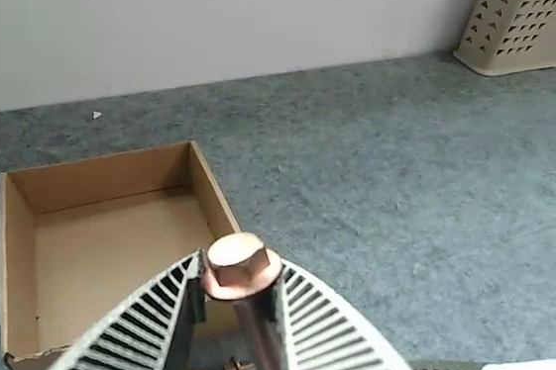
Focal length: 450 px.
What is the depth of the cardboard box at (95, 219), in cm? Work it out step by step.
True span ≈ 17.8 cm
Edge pixels: (0, 290), (196, 146)
Span in the image = √((196 - 0)² + (290 - 146)²) = 243 px
Distance = focal length · true span / span in the image = 450 · 17.8 / 243 = 33.0 cm
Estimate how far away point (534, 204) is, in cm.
42.6
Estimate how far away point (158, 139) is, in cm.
44.9
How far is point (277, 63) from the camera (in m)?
0.54
